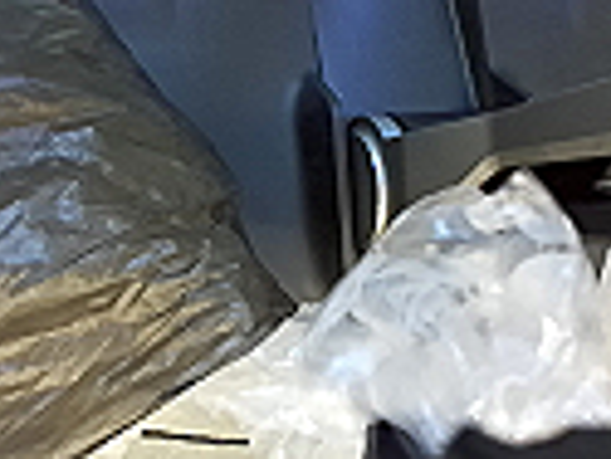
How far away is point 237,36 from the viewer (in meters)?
0.405

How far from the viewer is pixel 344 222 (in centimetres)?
38.5

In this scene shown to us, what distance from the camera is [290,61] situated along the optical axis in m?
0.411

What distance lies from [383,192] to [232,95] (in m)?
0.166

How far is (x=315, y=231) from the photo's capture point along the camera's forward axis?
1.291 ft

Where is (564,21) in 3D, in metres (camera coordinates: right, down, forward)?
(0.306, -0.246, 0.513)

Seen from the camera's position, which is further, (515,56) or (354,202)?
(515,56)

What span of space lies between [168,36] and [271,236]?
198mm

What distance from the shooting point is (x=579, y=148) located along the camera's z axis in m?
0.206

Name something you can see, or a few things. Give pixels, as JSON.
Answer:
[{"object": "large dark shiny bag", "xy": [61, 246]}]

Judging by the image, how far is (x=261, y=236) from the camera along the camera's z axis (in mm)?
386

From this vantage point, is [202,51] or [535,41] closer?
[202,51]

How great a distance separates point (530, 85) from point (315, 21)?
0.252 m

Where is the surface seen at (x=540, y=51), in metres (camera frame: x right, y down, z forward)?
(0.270, -0.206, 0.501)

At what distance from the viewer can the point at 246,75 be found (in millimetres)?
401

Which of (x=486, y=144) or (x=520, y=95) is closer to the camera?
(x=486, y=144)

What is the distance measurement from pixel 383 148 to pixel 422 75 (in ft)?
0.662

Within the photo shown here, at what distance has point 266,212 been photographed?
15.30 inches
